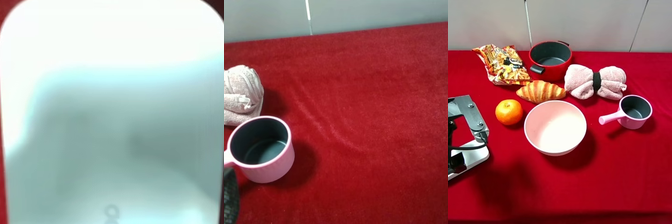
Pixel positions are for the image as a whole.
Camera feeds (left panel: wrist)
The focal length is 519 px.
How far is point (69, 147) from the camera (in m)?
0.145
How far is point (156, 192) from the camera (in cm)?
14.8
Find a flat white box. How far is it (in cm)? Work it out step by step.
Pixel: (114, 166)
Opposite edges: (5, 177), (221, 177)
Size in the image = 221 − 5 = 216 px
Real size ≈ 6.1 cm
Depth = focal length × real size ÷ size in the image = 519 × 6.1 ÷ 216 = 14.7 cm
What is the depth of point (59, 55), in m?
0.137
